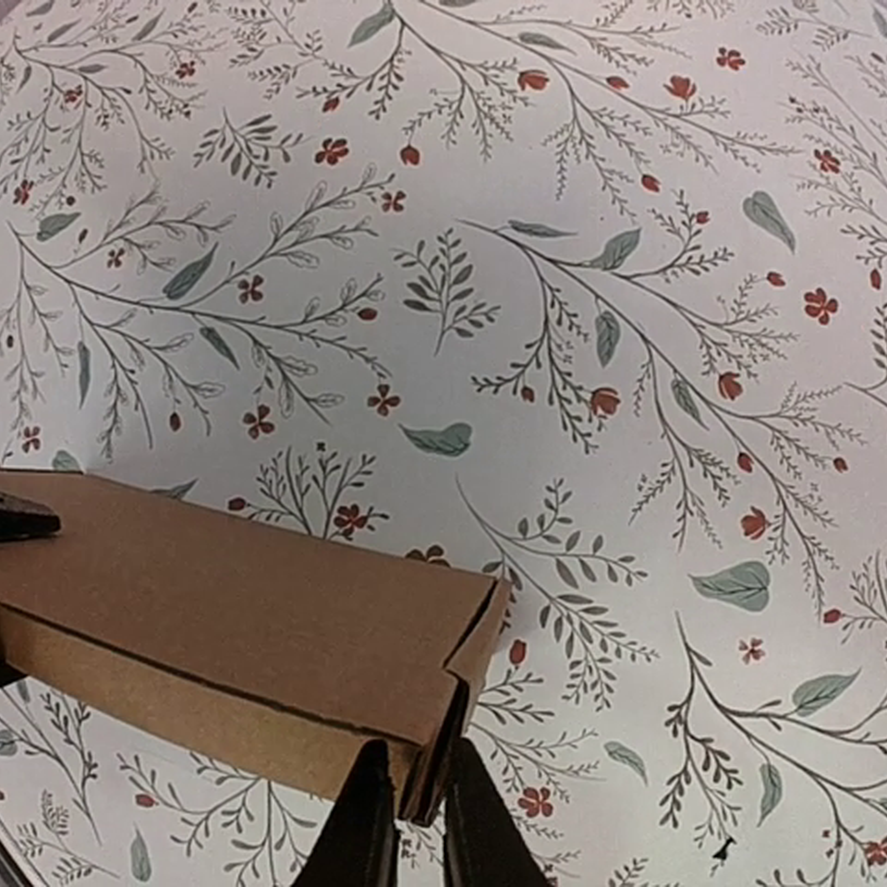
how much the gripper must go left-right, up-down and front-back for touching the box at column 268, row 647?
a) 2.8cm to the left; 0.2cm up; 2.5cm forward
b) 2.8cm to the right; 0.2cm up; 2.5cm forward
a

